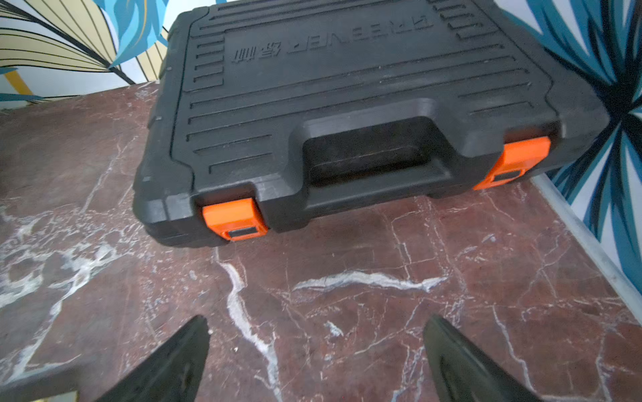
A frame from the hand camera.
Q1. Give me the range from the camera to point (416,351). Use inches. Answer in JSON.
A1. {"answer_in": 6.8}

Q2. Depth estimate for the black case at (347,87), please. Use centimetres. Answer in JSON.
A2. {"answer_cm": 19.5}

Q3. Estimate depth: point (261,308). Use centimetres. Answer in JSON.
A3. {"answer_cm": 19.3}

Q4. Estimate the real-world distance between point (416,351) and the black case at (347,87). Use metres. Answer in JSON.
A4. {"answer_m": 0.205}

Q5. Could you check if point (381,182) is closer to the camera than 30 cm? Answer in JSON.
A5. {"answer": true}

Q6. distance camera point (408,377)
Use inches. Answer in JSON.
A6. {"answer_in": 6.5}

